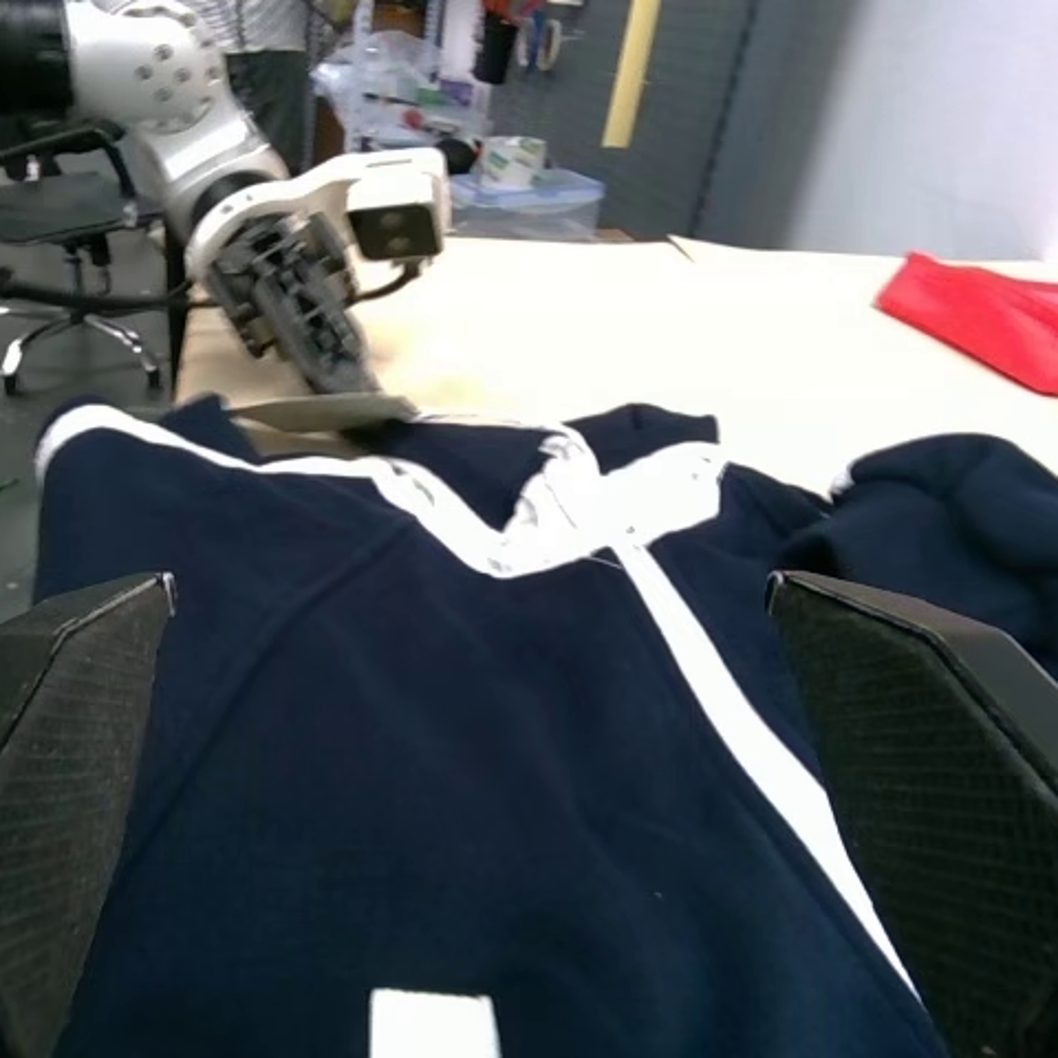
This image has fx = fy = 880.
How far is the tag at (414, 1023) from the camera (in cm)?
17.2
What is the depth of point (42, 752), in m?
0.068
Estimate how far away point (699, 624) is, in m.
0.279
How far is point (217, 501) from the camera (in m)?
0.258
